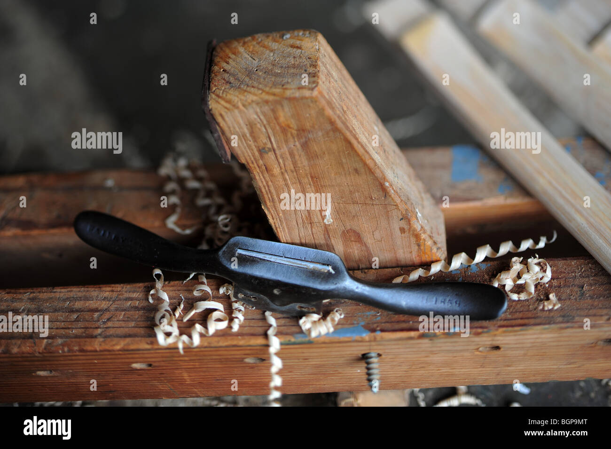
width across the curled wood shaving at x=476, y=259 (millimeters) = 9
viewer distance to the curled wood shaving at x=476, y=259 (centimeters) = 38.8
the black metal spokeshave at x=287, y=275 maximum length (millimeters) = 241
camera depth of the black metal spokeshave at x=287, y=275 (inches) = 14.0
